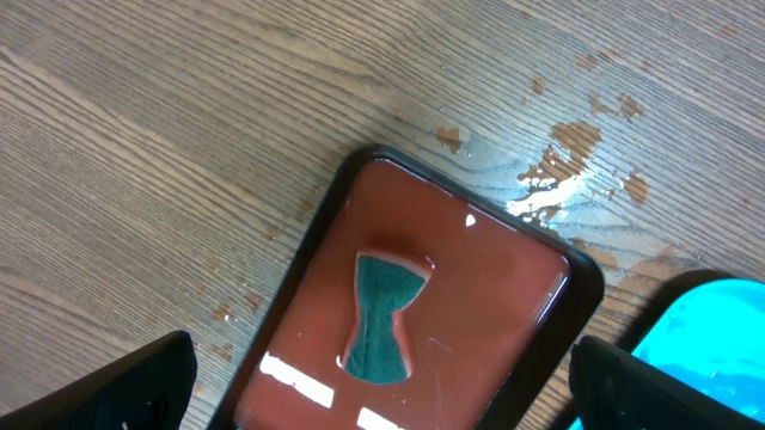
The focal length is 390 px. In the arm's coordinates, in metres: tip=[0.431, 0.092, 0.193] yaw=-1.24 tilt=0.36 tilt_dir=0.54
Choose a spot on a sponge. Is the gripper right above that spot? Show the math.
Sponge: pixel (391, 276)
Where the gripper would land: (402, 235)
Error right in the image ≈ -0.006 m
Error up in the image ≈ -0.024 m
Image right, in the arm's axes = (cos(yaw), sin(yaw)) = (cos(-1.24), sin(-1.24)) = (0.325, -0.946)
Image up, in the arm's axes = (-sin(yaw), cos(yaw)) = (0.946, 0.325)
Move = error right · image right + error up · image up = -0.006 · (0.325, -0.946) + (-0.024) · (0.946, 0.325) = (-0.025, -0.002) m
Goal = tip + move = (0.431, 0.092) + (-0.025, -0.002) = (0.406, 0.090) m
Length of the move = √((-0.025)² + (-0.002)²) = 0.025 m
Lined up (within 0.02 m)? 0.025 ≥ 0.02, so no
